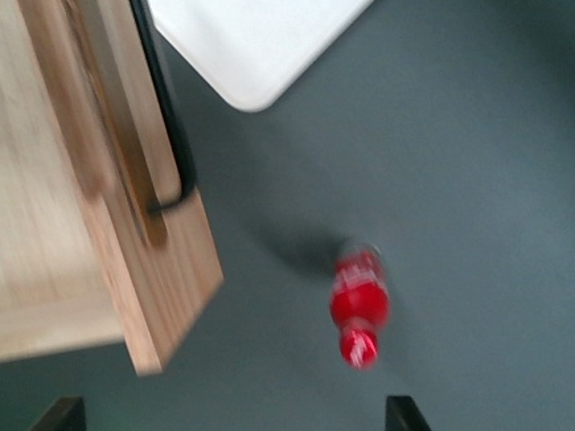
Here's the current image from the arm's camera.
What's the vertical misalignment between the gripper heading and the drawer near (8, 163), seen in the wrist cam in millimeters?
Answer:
up 74
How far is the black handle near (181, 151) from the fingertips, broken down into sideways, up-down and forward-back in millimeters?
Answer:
left 34, up 80, forward 130
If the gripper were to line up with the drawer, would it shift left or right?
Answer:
left
